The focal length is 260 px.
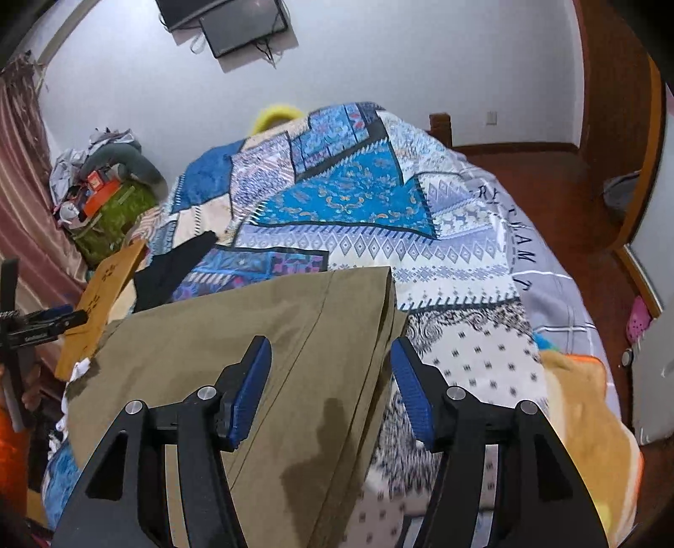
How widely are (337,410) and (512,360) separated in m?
0.159

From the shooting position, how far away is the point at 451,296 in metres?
0.262

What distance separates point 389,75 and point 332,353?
1435mm

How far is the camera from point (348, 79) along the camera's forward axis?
3.480 ft

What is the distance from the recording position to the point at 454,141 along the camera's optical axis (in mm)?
1315

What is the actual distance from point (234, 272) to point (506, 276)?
12.81 inches

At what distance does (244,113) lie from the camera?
3.838 ft

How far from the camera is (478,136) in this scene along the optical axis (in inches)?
49.91

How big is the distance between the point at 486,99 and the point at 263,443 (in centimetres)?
179.8

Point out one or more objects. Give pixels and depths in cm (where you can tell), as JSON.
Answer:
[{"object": "pants", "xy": [252, 328], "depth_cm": 23.5}, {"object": "pink shoe", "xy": [638, 323]}]

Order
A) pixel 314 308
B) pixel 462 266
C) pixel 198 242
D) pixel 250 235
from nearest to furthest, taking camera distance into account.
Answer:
1. pixel 314 308
2. pixel 462 266
3. pixel 250 235
4. pixel 198 242

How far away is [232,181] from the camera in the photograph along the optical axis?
1.970 ft

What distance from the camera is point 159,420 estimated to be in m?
0.061

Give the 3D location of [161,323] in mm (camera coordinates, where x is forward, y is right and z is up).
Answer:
(247, -189, -49)

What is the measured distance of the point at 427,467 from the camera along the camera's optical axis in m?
0.160

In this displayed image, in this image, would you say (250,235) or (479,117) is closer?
(250,235)

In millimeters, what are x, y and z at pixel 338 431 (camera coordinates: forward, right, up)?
(165, 6, -109)

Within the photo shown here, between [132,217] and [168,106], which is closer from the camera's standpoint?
[168,106]
